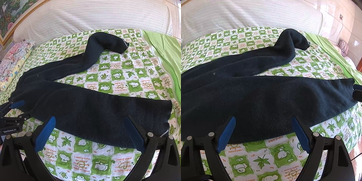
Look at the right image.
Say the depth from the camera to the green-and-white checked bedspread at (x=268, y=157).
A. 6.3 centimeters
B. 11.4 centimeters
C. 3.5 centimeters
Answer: B. 11.4 centimeters
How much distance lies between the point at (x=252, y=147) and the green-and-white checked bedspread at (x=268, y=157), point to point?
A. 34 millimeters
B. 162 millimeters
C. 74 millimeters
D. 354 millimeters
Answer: A. 34 millimeters
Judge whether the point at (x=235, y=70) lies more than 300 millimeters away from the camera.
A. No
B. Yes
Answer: A. No
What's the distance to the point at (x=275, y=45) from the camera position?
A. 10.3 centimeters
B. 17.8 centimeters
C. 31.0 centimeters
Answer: C. 31.0 centimeters
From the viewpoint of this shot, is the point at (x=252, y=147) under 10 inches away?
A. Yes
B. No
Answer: A. Yes
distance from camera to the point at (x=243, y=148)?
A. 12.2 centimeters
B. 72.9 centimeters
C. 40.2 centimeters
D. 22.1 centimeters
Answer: A. 12.2 centimeters
